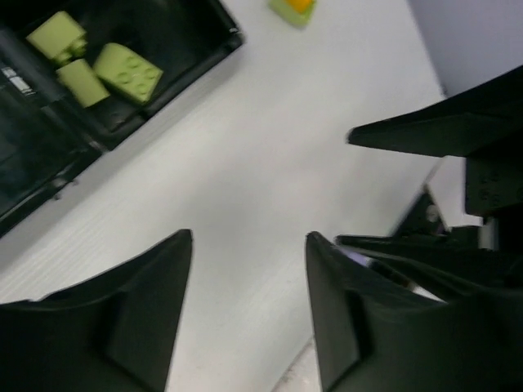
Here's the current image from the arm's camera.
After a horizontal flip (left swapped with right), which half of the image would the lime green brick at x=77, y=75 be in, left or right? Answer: right
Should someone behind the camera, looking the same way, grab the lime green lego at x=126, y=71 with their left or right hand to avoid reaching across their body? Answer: left
